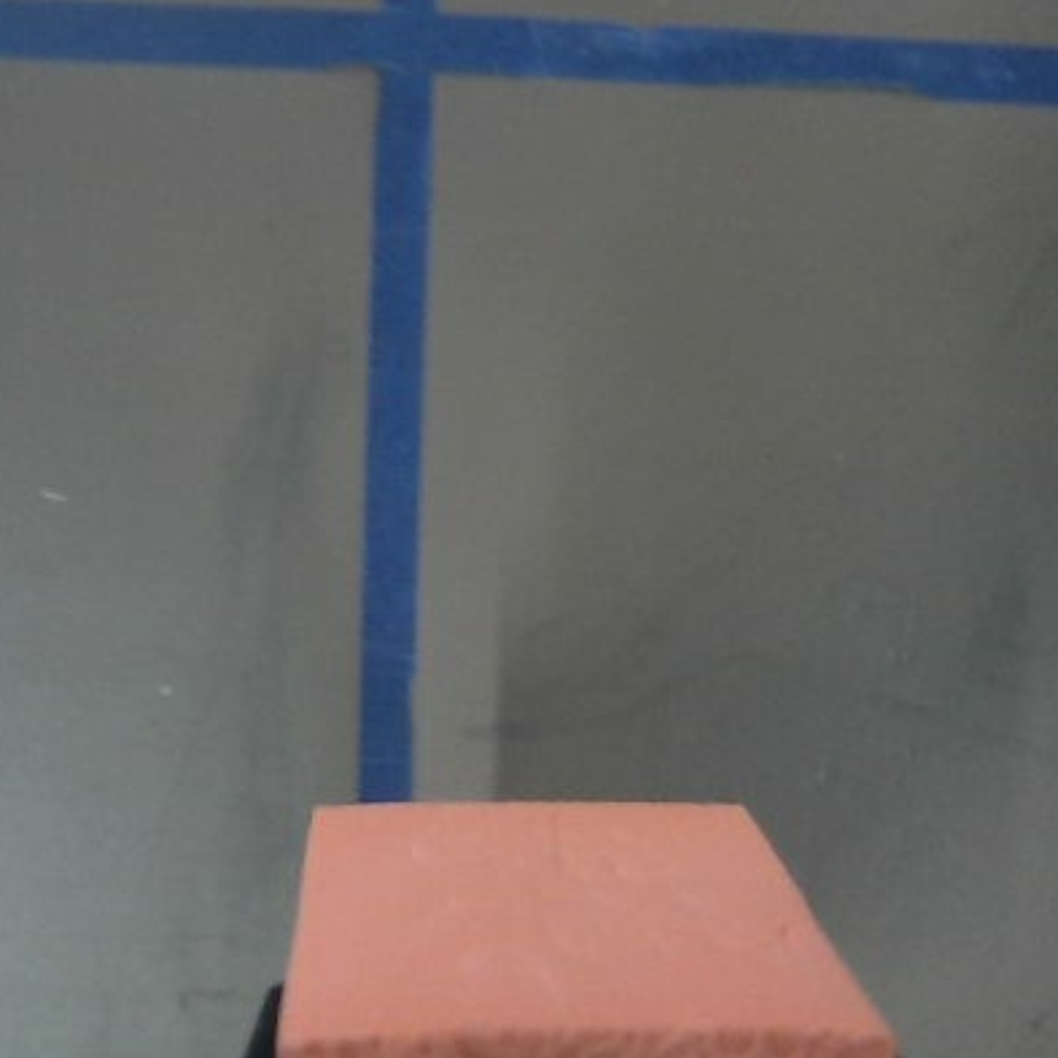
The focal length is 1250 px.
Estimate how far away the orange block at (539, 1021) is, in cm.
11.7
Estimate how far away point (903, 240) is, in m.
0.215
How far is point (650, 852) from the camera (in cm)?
15.1
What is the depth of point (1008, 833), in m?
0.229
